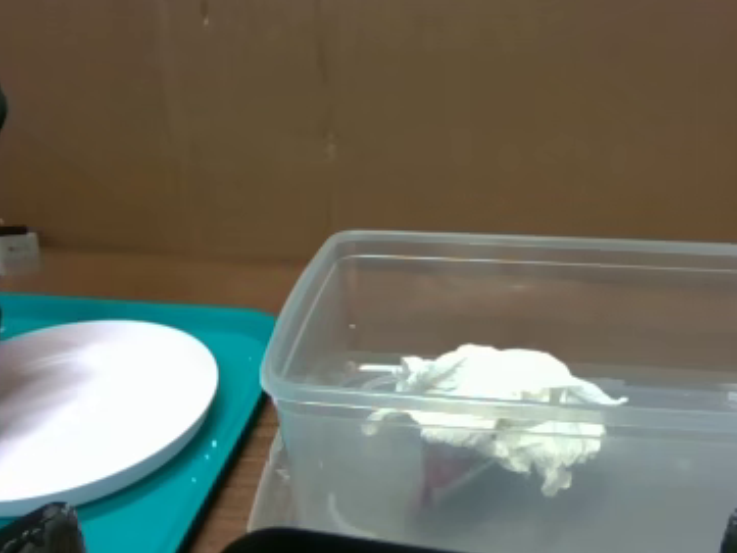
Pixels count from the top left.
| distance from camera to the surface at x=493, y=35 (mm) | 536 |
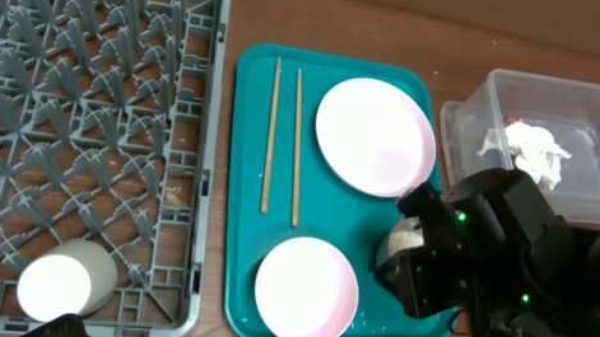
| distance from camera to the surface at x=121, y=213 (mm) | 456 |
